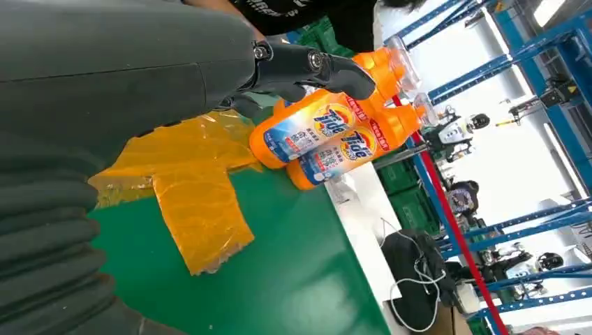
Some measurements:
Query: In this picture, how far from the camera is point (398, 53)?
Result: Approximately 0.448 meters.
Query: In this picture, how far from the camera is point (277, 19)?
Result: Approximately 1.018 meters.
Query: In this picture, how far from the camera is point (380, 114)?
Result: Approximately 0.525 meters.
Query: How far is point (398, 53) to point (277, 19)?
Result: About 0.701 meters.
